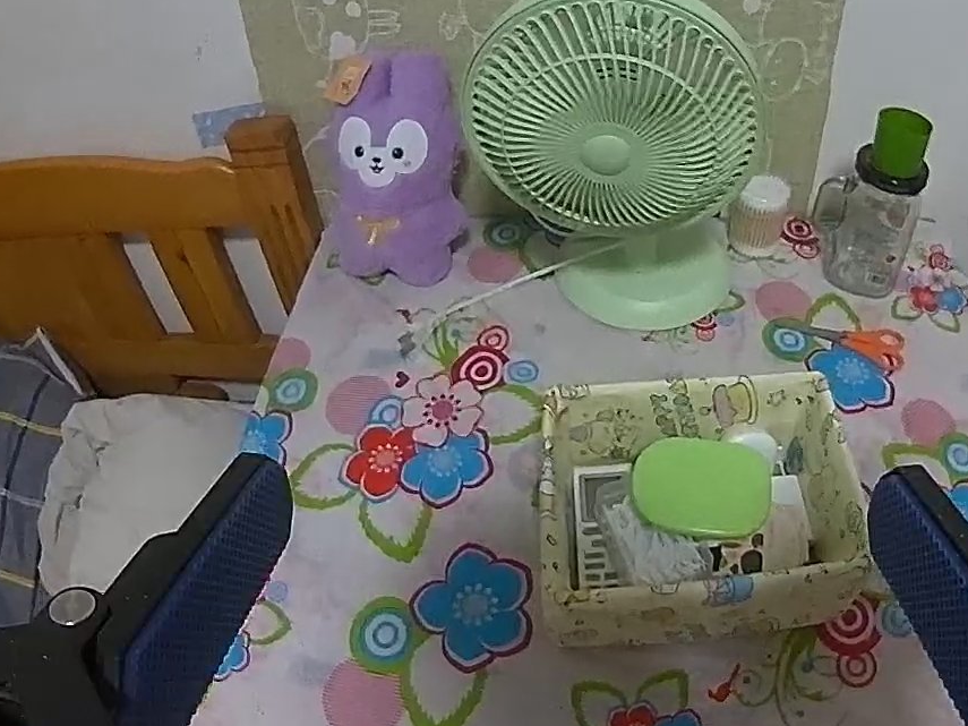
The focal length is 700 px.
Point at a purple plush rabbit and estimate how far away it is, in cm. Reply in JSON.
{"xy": [393, 184], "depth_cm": 62.8}
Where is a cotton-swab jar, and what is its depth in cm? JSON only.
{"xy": [761, 218], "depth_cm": 67.8}
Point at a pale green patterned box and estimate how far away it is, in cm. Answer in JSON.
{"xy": [699, 603], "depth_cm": 35.0}
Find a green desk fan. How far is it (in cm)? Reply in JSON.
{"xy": [619, 150], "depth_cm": 46.6}
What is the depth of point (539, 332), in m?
0.638
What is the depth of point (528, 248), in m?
0.728
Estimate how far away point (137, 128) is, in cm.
68.2
